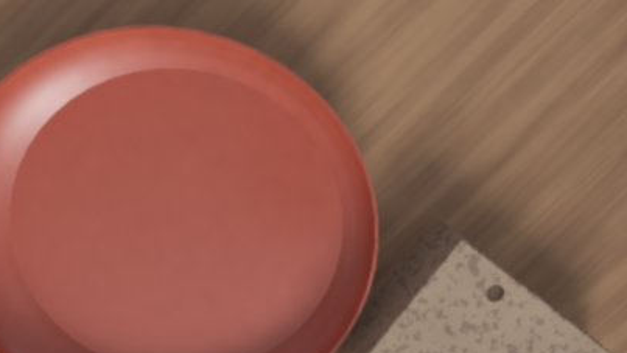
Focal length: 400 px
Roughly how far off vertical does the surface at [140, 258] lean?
90°

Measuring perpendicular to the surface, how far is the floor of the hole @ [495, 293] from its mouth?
0.003 metres

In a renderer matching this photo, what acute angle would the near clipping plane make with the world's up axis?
80°

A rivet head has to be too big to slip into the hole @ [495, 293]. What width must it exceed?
0.008 metres

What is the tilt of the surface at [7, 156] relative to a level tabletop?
39°

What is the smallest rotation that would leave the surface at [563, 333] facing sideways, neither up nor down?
90°

